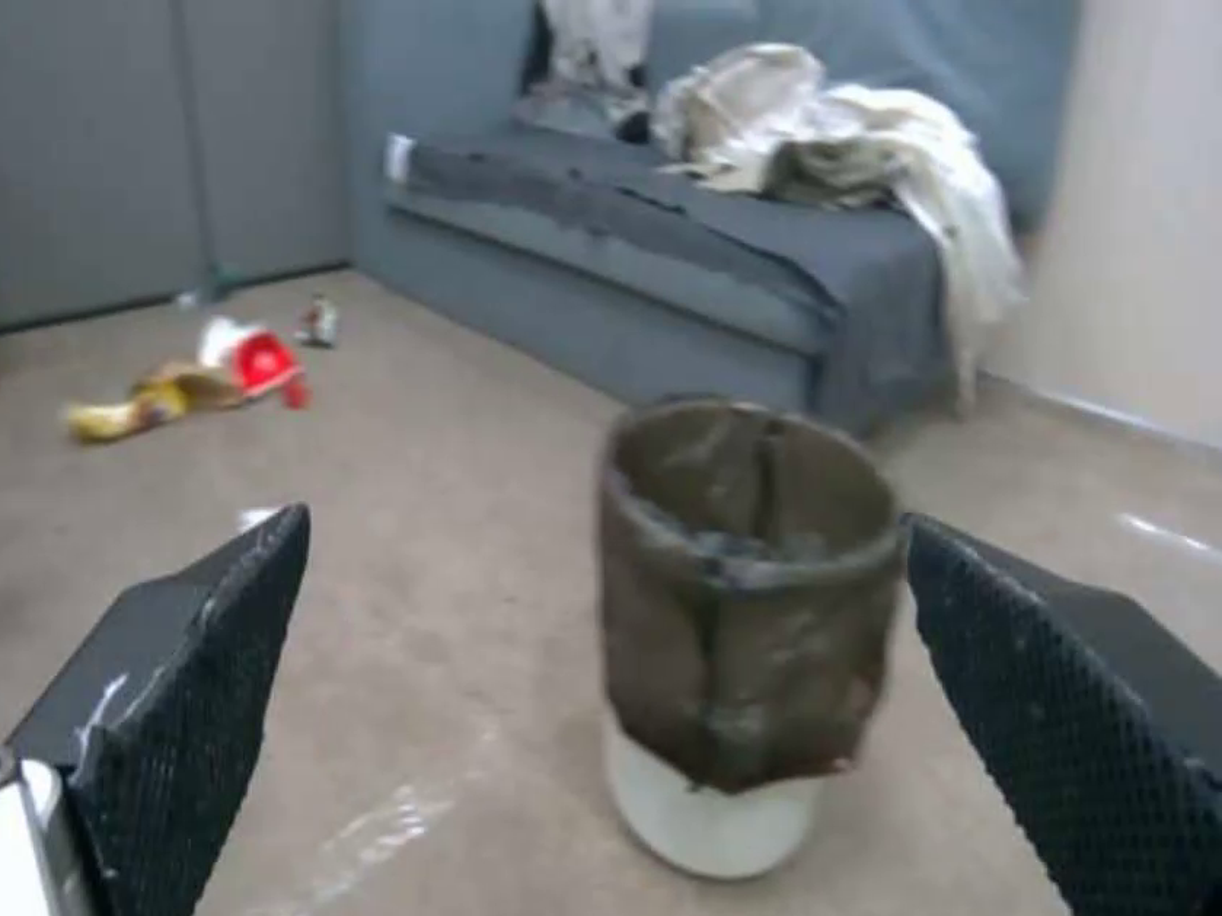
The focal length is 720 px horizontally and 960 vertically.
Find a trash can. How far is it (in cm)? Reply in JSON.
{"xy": [743, 625], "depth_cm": 47.1}
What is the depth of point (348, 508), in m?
1.029
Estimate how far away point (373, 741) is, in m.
0.687
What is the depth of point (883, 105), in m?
1.324
